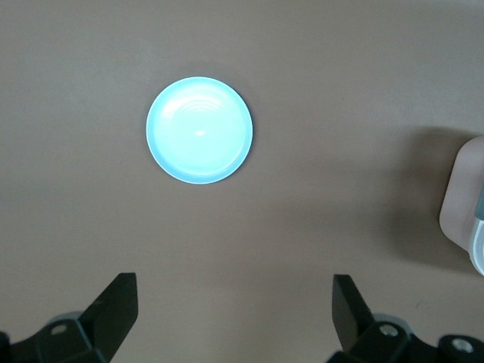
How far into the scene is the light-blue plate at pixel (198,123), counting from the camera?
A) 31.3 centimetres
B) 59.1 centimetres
B)
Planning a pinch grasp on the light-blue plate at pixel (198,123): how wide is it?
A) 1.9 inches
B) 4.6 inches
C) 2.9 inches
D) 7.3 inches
D)
